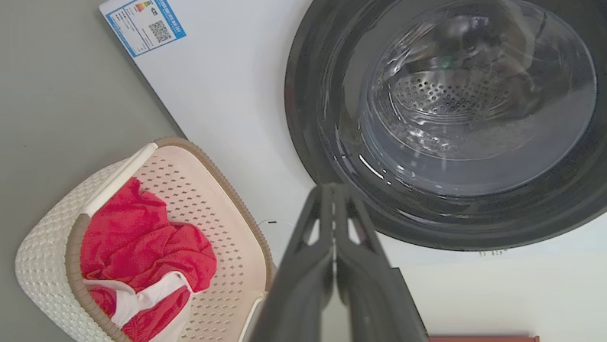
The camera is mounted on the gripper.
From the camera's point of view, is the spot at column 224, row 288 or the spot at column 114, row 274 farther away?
the spot at column 224, row 288
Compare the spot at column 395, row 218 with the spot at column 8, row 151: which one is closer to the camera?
the spot at column 8, row 151
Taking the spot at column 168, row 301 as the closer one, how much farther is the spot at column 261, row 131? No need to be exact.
4 inches
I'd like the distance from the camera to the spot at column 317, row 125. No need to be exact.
21 inches
